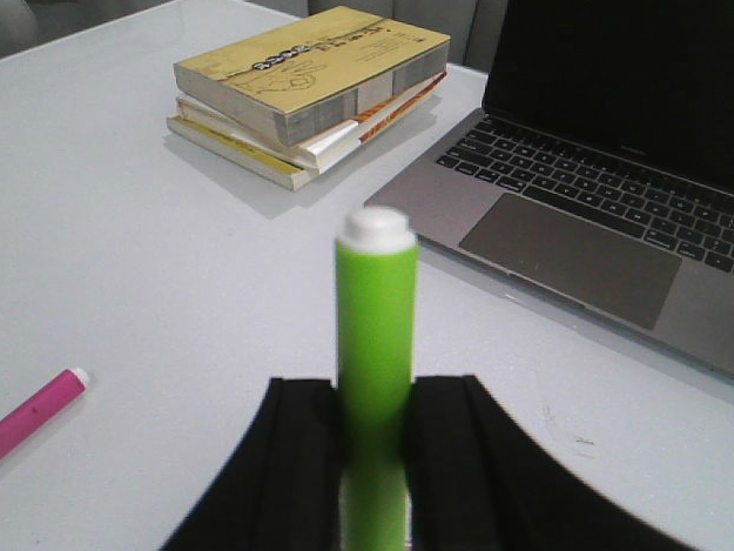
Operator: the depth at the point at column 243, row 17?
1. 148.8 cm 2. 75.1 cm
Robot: 2. 75.1 cm
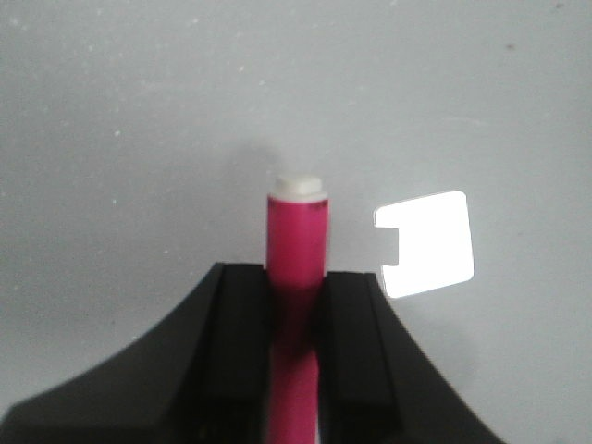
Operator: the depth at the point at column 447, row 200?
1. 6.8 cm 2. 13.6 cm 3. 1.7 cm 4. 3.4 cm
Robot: 2. 13.6 cm
